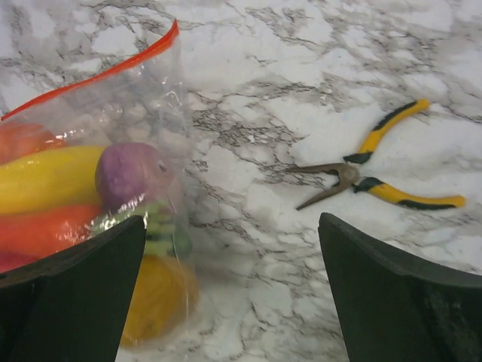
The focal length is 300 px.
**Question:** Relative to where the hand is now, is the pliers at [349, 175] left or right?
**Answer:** For the pliers at [349, 175], it's right.

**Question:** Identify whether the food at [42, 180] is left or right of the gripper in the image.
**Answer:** Going by the photo, left.

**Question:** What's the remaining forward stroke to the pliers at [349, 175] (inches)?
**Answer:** 4.1 inches ahead.

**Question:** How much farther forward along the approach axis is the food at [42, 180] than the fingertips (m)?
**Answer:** About 0.065 meters, forward only.

